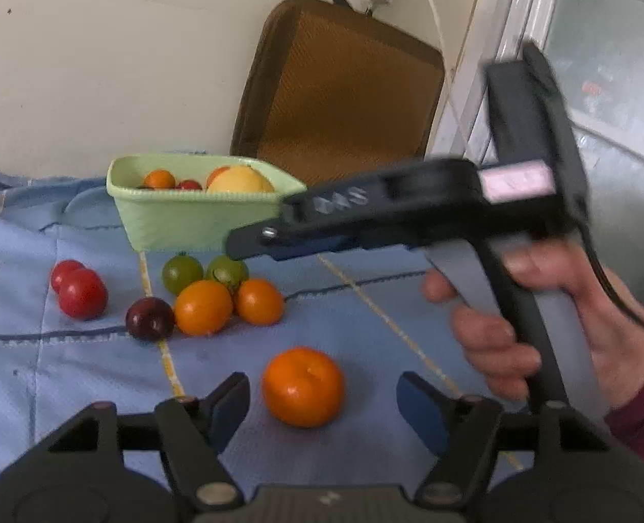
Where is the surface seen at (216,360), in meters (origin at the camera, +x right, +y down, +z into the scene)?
(-0.055, 0.051, 0.190)

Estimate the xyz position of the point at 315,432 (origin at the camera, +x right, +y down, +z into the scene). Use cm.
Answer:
(-0.3, 7.9, 16.4)

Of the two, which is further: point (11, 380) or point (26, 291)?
point (26, 291)

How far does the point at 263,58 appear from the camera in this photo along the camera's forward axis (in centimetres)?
40.7

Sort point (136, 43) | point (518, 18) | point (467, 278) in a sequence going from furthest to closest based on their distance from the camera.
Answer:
point (518, 18)
point (136, 43)
point (467, 278)

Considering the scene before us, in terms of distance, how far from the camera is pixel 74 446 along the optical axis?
66 mm

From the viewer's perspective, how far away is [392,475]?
0.150m

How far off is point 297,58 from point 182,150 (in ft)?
0.593

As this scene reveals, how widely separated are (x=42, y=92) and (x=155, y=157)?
0.161 m

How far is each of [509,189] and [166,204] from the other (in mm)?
220

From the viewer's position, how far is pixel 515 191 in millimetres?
123

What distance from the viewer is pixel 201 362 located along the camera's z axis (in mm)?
186

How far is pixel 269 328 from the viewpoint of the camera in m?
0.226

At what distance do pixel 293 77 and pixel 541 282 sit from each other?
410 mm

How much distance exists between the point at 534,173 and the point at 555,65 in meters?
0.565

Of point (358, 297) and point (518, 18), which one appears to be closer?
point (358, 297)

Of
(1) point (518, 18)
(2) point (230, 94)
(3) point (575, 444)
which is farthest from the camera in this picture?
(1) point (518, 18)

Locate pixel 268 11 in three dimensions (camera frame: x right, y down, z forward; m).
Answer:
(-0.067, -0.313, 0.395)

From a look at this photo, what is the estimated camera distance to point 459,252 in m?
0.148

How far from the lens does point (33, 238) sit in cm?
24.2

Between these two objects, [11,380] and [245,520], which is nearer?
[245,520]

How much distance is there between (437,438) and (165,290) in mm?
192

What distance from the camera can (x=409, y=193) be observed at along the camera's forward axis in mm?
128
